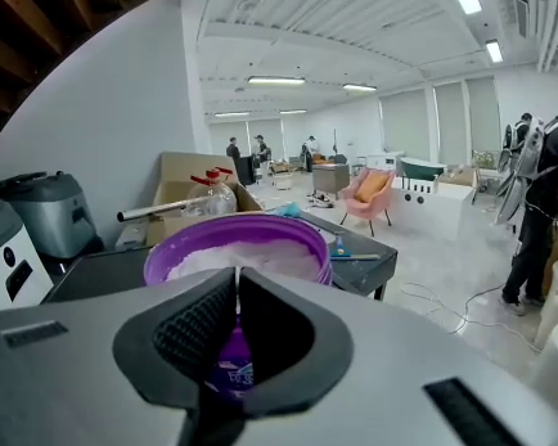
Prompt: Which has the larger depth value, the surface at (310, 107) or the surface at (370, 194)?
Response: the surface at (310, 107)

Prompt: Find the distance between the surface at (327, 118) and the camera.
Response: roughly 4.70 m

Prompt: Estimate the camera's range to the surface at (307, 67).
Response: roughly 3.00 m

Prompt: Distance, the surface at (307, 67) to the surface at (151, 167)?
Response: roughly 3.52 m

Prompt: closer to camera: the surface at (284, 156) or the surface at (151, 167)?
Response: the surface at (151, 167)

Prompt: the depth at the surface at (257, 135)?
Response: roughly 5.06 m

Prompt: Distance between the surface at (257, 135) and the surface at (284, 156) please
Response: roughly 1.00 m

